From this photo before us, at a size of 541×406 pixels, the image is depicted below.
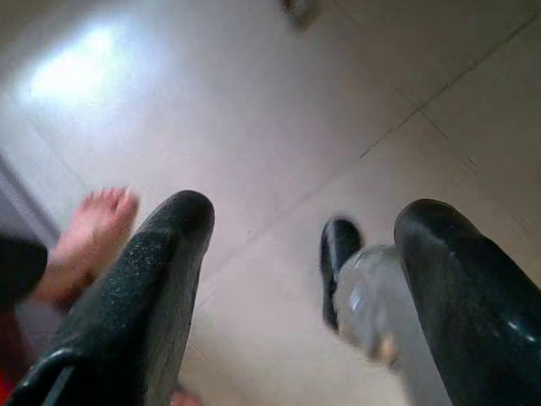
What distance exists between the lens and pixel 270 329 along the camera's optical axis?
64.0 cm

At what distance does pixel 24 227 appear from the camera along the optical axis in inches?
26.47

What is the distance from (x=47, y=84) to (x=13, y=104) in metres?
0.07

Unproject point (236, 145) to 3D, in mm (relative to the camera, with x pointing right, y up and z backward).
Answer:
(-60, 102, -648)

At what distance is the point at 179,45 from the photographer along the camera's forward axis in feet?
2.14

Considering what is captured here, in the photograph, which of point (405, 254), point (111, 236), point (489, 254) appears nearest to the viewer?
point (489, 254)

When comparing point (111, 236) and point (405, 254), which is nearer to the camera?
point (405, 254)

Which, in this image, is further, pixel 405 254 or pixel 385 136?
pixel 385 136

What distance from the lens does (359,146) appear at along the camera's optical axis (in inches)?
25.18

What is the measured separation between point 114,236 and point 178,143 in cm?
19.1

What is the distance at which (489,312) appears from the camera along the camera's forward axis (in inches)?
2.35

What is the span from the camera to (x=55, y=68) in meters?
0.68

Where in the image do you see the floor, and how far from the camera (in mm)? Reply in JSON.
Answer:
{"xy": [256, 119], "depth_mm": 646}

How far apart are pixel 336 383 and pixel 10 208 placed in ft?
2.17

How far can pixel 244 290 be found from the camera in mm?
643

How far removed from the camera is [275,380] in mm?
643

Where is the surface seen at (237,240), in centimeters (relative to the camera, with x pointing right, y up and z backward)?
(-5.9, -6.5, -64.9)

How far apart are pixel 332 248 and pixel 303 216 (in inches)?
3.14
